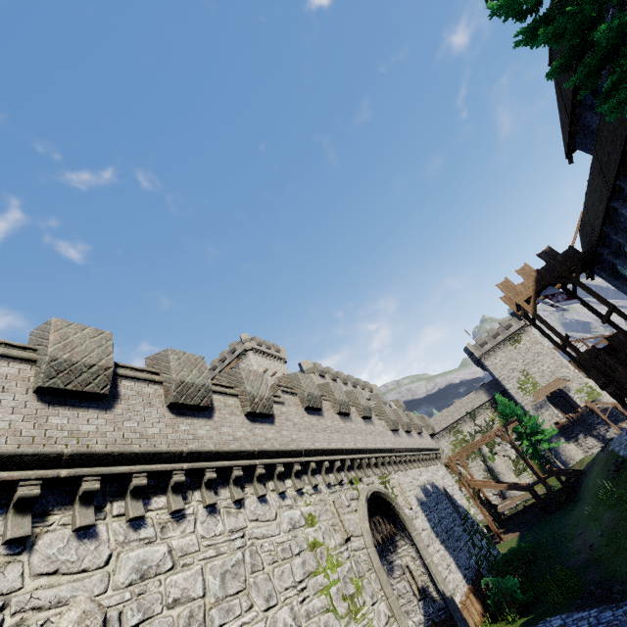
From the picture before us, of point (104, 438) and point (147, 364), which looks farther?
point (147, 364)

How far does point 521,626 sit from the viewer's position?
1258cm

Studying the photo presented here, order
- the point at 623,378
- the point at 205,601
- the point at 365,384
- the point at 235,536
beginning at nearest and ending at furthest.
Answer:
the point at 205,601 → the point at 235,536 → the point at 623,378 → the point at 365,384

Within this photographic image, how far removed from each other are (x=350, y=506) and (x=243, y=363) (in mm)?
41775

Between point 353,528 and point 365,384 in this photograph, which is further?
point 365,384

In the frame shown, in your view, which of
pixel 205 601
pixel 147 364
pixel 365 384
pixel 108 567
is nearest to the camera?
pixel 108 567

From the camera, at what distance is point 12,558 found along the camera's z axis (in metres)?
5.11

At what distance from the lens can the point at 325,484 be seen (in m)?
12.8

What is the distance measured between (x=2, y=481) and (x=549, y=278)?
106 ft

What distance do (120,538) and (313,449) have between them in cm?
765

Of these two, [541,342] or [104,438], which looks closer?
[104,438]

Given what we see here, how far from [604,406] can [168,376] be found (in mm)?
59138

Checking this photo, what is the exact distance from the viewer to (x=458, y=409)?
58.8 m

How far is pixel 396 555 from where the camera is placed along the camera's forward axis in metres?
15.9

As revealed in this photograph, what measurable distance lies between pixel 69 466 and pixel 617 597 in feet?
56.7

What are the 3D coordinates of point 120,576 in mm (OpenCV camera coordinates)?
(-3687, 5038, 6004)

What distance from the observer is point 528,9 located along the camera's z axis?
1155 cm

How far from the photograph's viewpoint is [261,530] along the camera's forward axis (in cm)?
908

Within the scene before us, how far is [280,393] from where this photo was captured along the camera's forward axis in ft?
45.5

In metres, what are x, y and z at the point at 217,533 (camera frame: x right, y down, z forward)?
(-2.47, 5.62, 8.02)

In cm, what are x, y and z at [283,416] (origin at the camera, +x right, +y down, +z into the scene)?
(-123, 425, 1290)

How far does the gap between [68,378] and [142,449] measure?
2.28m

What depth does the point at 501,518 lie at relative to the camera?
1329 inches
